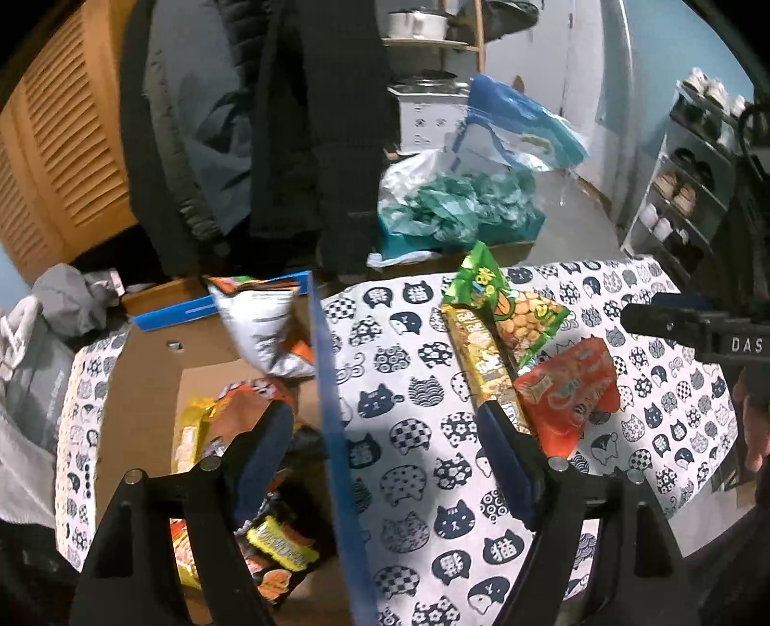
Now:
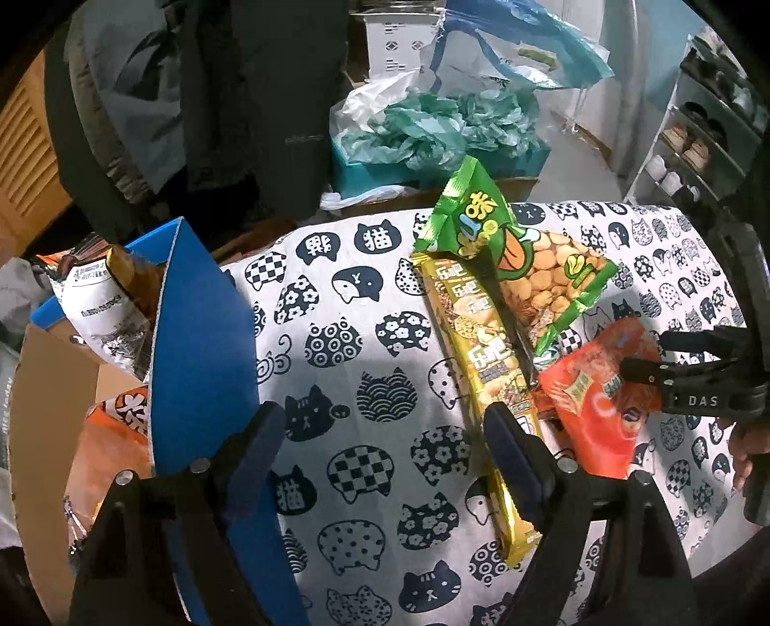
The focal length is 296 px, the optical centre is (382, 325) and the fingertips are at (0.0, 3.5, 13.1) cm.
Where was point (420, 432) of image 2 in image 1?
[446, 414]
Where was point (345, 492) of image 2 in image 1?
[401, 448]
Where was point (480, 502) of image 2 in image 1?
[485, 462]
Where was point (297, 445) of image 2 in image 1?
[369, 420]
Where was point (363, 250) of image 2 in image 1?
[408, 301]
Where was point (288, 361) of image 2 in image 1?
[362, 369]
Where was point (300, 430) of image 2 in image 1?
[371, 411]
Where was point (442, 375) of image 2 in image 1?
[459, 381]
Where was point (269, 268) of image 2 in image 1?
[342, 309]
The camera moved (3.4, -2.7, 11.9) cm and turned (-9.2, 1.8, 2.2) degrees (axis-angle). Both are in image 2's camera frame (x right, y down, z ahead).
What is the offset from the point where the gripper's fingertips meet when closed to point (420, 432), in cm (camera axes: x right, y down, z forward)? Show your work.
Match in image 1: (446, 414)
Lens distortion: small
Corrected for the turn = (446, 414) rotated by (9.2, -1.8, -2.2) degrees = (437, 362)
Disparity in y = 362 − 432 = -70 px
Pixels from centre = 362 − 325 = 37 px
Depth = (focal length × move down − pixels from centre × move ahead) / disparity = (296 × (-2.7) − 37 × 11.9) / (-70) = (-799.2 − 440.3) / (-70) = -1239.5 / (-70) = 17.7 cm
Right of the camera ≈ 2.3 cm
Down from the camera ≈ 6.8 cm
Offset = (right, down, depth) − fingertips = (2.3, 6.8, 17.7) − (0.0, 3.5, 13.1) = (2.3, 3.3, 4.6) cm
Would closing now pinch that exact spot? no
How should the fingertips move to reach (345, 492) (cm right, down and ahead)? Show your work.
Match in image 1: (401, 448)
Lens distortion: too large to triangulate
Depth by eye ≈ 15.3 cm
Right of the camera ≈ -2.2 cm
Down from the camera ≈ 9.8 cm
Offset = (right, down, depth) − fingertips = (-2.2, 9.8, 15.3) − (0.0, 3.5, 13.1) = (-2.2, 6.3, 2.2) cm
Would closing now pinch that exact spot? no
